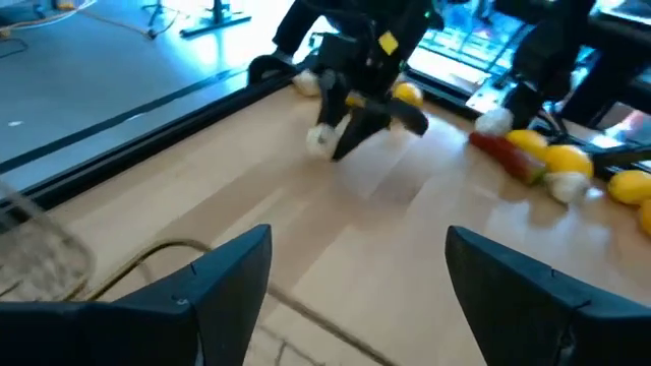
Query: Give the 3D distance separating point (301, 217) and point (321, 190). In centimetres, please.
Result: 5.1 cm
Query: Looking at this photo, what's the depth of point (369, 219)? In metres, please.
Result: 0.389 m
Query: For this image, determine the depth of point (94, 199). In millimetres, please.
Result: 345 mm
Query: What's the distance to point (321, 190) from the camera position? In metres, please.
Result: 0.410 m
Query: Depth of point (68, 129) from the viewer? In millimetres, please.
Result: 1668 mm
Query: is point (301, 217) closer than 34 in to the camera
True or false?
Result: true
